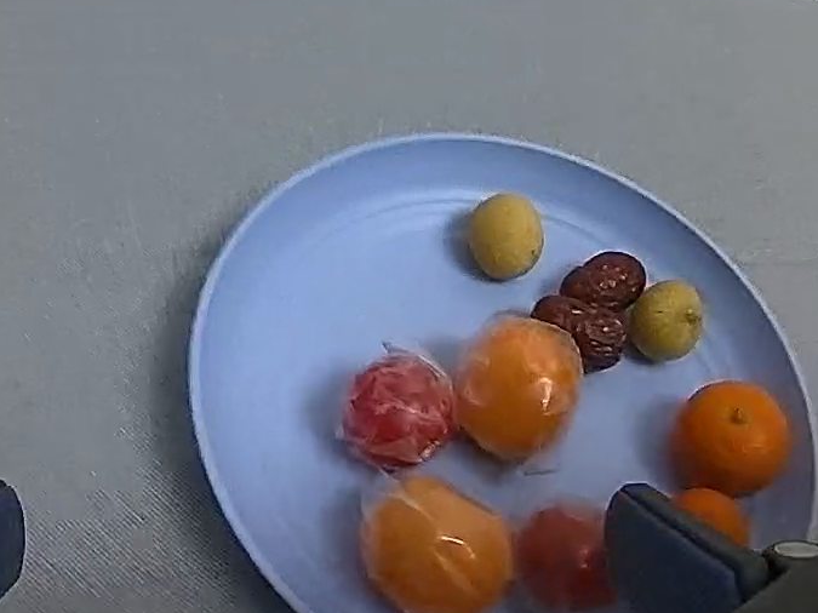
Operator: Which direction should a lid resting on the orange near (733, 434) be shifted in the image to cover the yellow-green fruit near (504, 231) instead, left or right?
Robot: Left.
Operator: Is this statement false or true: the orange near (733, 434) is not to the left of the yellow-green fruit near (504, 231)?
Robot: True.
